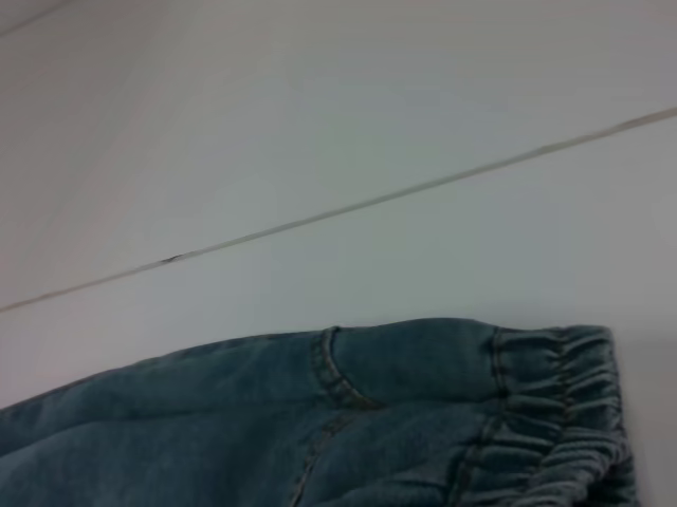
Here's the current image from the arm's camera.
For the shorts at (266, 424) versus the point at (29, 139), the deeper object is the point at (29, 139).
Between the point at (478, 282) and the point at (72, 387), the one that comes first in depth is the point at (478, 282).
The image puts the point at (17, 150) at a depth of 68.0 centimetres.
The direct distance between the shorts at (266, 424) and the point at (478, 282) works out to 12.0 centimetres.
